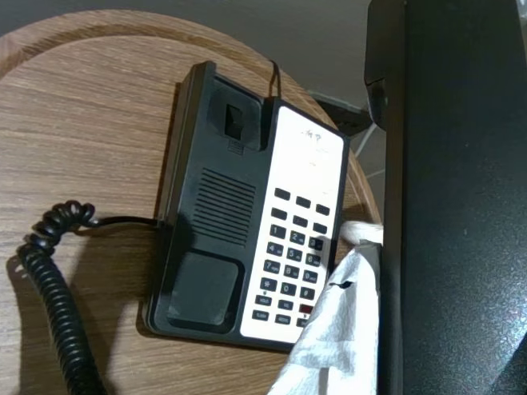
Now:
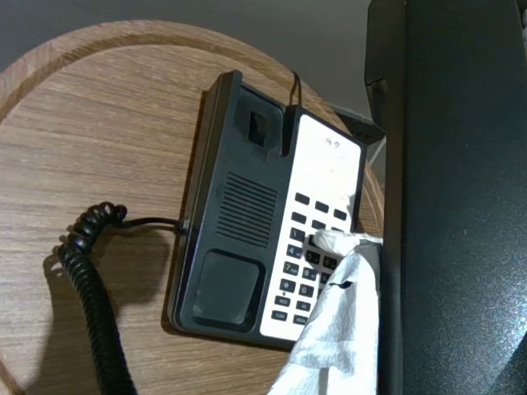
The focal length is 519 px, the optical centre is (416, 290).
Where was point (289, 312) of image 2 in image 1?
[271, 311]
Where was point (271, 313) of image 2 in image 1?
[252, 313]
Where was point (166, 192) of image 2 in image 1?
[141, 190]
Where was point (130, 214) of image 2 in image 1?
[100, 214]
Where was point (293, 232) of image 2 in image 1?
[274, 229]
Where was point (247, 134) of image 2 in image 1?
[223, 128]
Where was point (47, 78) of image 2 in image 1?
[7, 74]
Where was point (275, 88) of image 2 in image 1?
[253, 78]
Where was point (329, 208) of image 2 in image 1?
[310, 203]
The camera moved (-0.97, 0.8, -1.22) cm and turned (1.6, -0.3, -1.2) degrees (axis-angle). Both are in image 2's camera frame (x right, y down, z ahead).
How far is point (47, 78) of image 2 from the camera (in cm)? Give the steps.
Same point in image 1: (7, 74)
Lens distortion: too large to triangulate
Depth by eye ≈ 37.2 cm
